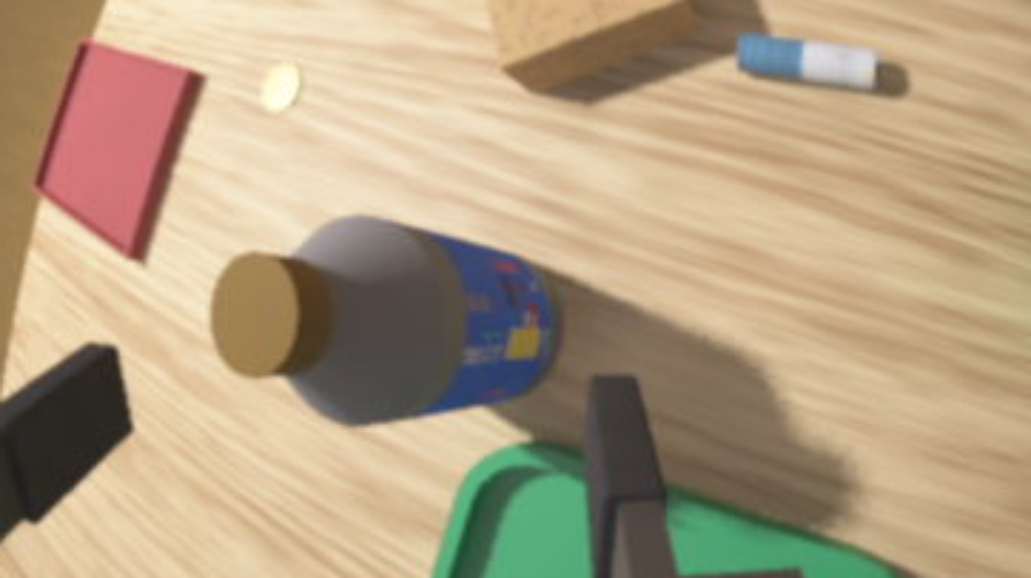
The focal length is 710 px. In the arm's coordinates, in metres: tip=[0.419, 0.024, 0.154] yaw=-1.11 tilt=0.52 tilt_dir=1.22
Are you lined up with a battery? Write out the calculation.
Battery: at (807, 61)
Spot straight below the gripper: (595, 373)
Gap right in the picture ≈ 0.082 m
Gap up in the picture ≈ 0.107 m
Picture right, in the arm's axes = (cos(yaw), sin(yaw)) = (cos(-1.11), sin(-1.11)) = (0.445, -0.896)
Picture up, in the arm's axes = (-sin(yaw), cos(yaw)) = (0.896, 0.445)
Move = gap right · picture right + gap up · picture up = 0.082 · (0.445, -0.896) + 0.107 · (0.896, 0.445) = (0.132, -0.026) m
New position = tip + move = (0.419, 0.024) + (0.132, -0.026) = (0.551, -0.002) m
Distance to move = √(0.132² + (-0.026)²) = 0.135 m
Lined up (within 0.02 m)? 0.135 ≥ 0.02, so no
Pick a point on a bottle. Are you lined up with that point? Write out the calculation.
Bottle: at (388, 323)
Spot straight below the gripper: (595, 373)
Gap right in the picture ≈ -0.020 m
Gap up in the picture ≈ 0.016 m
Picture right, in the arm's axes = (cos(yaw), sin(yaw)) = (cos(-1.11), sin(-1.11)) = (0.445, -0.896)
Picture up, in the arm's axes = (-sin(yaw), cos(yaw)) = (0.896, 0.445)
Move = gap right · picture right + gap up · picture up = -0.020 · (0.445, -0.896) + 0.016 · (0.896, 0.445) = (0.005, 0.025) m
New position = tip + move = (0.419, 0.024) + (0.005, 0.025) = (0.424, 0.049) m
Distance to move = √(0.005² + 0.025²) = 0.025 m
Lined up (within 0.02 m)? 0.025 ≥ 0.02, so no
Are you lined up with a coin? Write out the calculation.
Coin: at (280, 86)
Spot straight below the gripper: (595, 373)
Gap right in the picture ≈ -0.165 m
Gap up in the picture ≈ 0.131 m
Picture right, in the arm's axes = (cos(yaw), sin(yaw)) = (cos(-1.11), sin(-1.11)) = (0.445, -0.896)
Picture up, in the arm's axes = (-sin(yaw), cos(yaw)) = (0.896, 0.445)
Move = gap right · picture right + gap up · picture up = -0.165 · (0.445, -0.896) + 0.131 · (0.896, 0.445) = (0.044, 0.206) m
New position = tip + move = (0.419, 0.024) + (0.044, 0.206) = (0.463, 0.230) m
Distance to move = √(0.044² + 0.206²) = 0.211 m
Lined up (within 0.02 m)? 0.211 ≥ 0.02, so no
